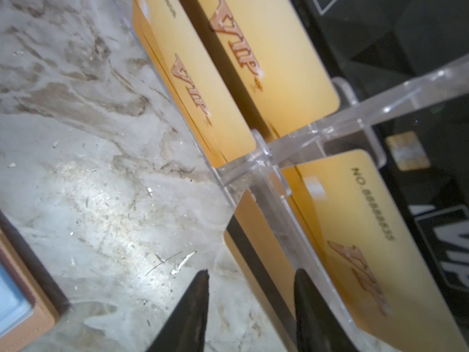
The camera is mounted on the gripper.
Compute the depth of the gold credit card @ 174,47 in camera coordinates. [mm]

98 millimetres from the camera.

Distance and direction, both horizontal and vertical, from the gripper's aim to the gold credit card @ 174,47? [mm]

Correction is 34 millimetres left and 82 millimetres up.

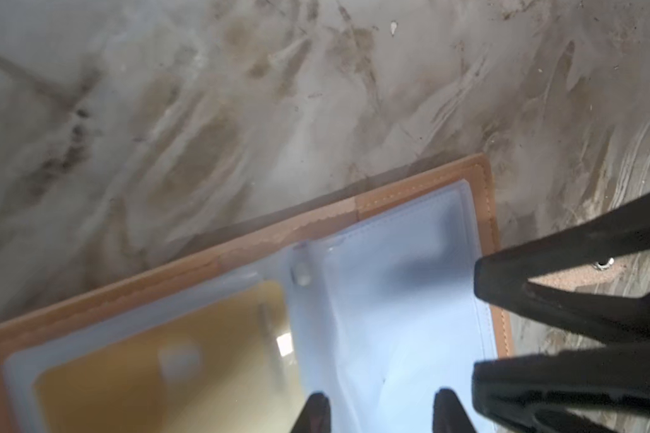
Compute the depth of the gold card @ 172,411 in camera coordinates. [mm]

110 millimetres from the camera.

